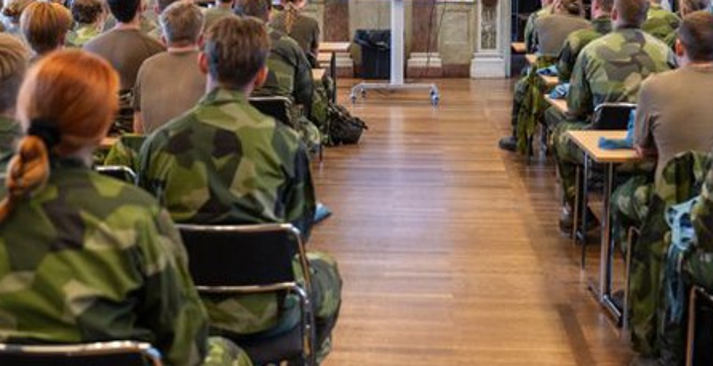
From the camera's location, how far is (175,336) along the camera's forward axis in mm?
2435

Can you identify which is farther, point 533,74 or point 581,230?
point 533,74

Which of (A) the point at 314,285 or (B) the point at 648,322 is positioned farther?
(B) the point at 648,322

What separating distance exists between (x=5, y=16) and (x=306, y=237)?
5.22m

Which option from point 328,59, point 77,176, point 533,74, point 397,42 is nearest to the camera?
point 77,176

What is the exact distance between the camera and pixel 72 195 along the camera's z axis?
2327mm

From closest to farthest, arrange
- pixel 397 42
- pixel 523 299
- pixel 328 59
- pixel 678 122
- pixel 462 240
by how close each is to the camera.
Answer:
1. pixel 678 122
2. pixel 523 299
3. pixel 462 240
4. pixel 328 59
5. pixel 397 42

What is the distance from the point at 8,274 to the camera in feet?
7.58

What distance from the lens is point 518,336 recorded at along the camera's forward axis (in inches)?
203

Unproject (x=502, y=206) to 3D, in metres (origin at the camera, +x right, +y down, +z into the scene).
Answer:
(0.85, 0.14, 7.68)

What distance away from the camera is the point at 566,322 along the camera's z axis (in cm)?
536

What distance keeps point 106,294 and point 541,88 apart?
6852 mm

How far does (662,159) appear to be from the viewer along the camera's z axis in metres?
4.71

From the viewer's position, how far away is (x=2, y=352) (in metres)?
2.26

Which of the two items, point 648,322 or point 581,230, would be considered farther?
point 581,230

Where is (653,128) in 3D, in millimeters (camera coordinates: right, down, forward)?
(1049, -192, 4696)

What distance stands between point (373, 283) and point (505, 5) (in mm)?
10202

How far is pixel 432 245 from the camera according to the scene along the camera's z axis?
21.9ft

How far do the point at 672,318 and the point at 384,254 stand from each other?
2.24 metres

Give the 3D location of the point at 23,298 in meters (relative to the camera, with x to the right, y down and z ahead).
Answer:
(-0.59, 0.20, 2.31)

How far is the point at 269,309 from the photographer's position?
3.33 meters

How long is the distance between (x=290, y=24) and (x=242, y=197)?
6300 millimetres

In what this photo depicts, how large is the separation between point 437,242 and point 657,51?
145cm
